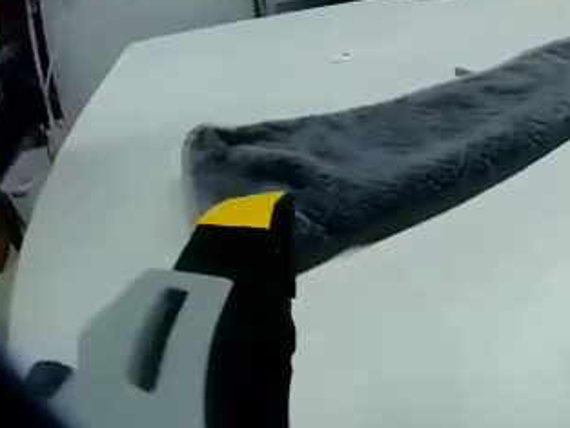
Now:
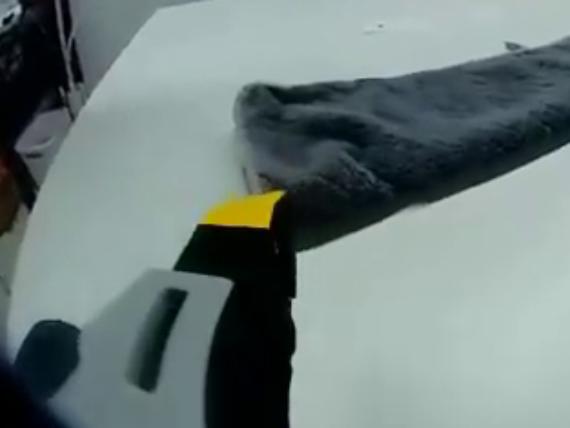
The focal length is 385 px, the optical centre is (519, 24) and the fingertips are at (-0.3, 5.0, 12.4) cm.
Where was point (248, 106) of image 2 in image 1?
[196, 150]
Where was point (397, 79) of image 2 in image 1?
[341, 114]
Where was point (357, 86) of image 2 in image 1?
[300, 124]
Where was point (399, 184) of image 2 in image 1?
[334, 227]
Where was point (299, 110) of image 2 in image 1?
[244, 151]
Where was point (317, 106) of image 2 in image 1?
[261, 147]
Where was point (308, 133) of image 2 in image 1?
[251, 176]
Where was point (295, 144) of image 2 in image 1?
[238, 188]
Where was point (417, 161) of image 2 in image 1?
[351, 202]
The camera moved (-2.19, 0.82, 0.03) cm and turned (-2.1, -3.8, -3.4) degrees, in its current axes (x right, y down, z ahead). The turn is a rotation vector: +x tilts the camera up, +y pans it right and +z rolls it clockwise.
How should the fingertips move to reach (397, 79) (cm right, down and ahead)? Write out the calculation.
Match in image 1: (341, 114)
Lens distortion: too large to triangulate
Estimated depth ≈ 32.8 cm
Right of the camera ≈ -10.8 cm
Down from the camera ≈ 4.9 cm
Offset = (right, down, depth) - fingertips = (-10.8, 4.9, 32.8) - (-0.3, 5.0, 12.4) = (-10.5, -0.1, 20.4) cm
If I closed now, would that point be between the fingertips? no
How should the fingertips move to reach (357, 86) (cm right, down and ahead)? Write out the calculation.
Match in image 1: (300, 124)
Lens distortion: too large to triangulate
Estimated depth ≈ 30.8 cm
Right of the camera ≈ -13.9 cm
Down from the camera ≈ 5.4 cm
Offset = (right, down, depth) - fingertips = (-13.9, 5.4, 30.8) - (-0.3, 5.0, 12.4) = (-13.6, 0.4, 18.4) cm
If I closed now, would that point be between the fingertips? no
